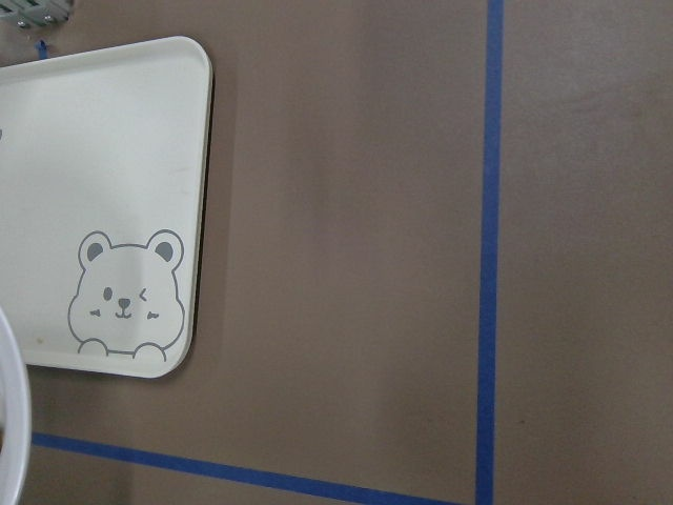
When you look at this picture and think about how far things are from the camera, which would you say is nearer, the spot at column 97, row 303 or the spot at column 503, row 154? Answer in a sentence.
=> The spot at column 503, row 154 sits closer.
What's the depth to the spot at column 510, row 400 in cm? Round it. Tell me briefly.
=> 29 cm, roughly.
distance the spot at column 526, row 224 and the spot at column 526, row 283
Use cm. Round it. Tell me briefly.
=> Approximately 4 cm.
camera-to-spot at column 40, row 410 minus camera-to-spot at column 427, row 234 in cm? Round it. Tell me briefly.
=> Looks like 9 cm.
In this picture, how far from the camera is the spot at column 526, row 224 in cm? Round it. Answer in a sentence.
=> The depth is 30 cm.
What is the depth value of the spot at column 526, row 283 in cm? Round it. Tell me briefly.
=> 30 cm or so.
Find the distance between the spot at column 503, row 154 and the spot at column 510, row 400. Use cm. Round it. Tell me briefly.
=> Approximately 15 cm.
